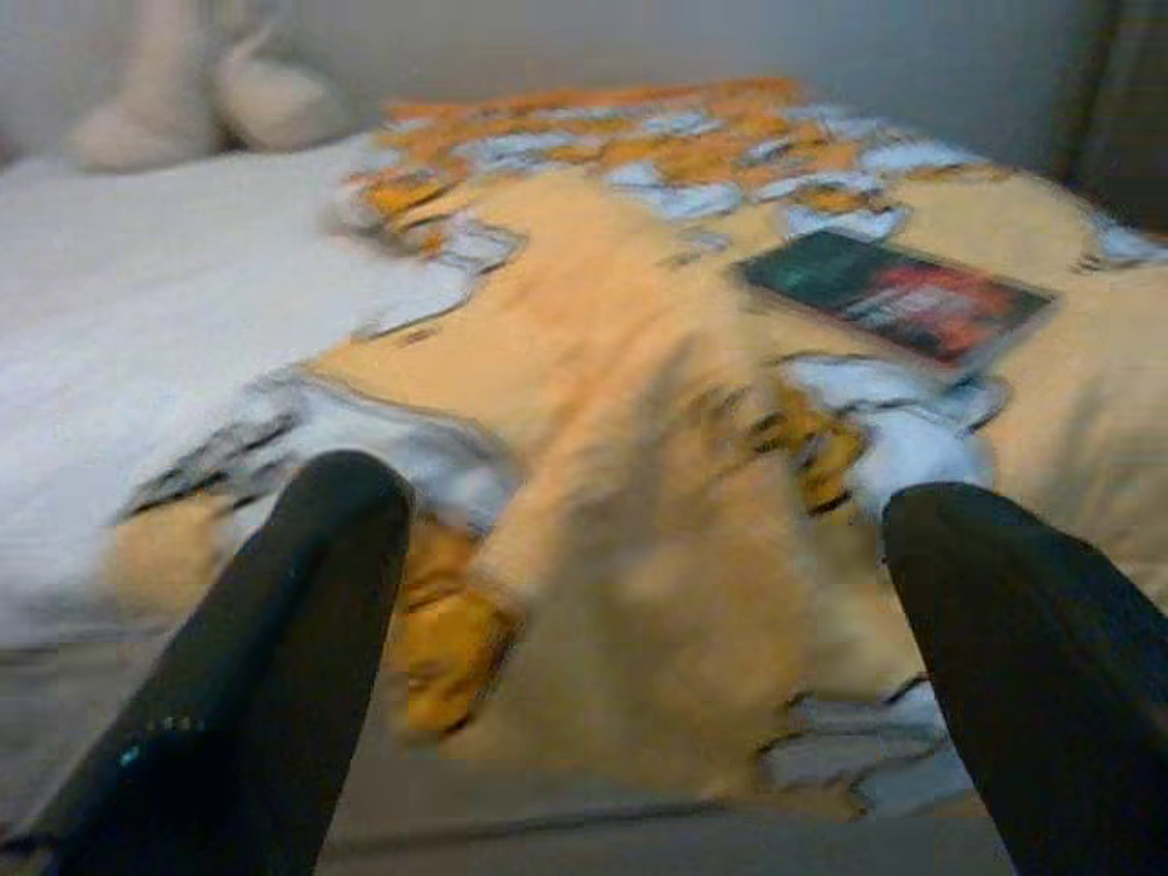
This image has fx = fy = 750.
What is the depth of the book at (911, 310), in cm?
55.6
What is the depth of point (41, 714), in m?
0.493
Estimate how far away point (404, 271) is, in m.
0.716
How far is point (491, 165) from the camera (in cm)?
106.6
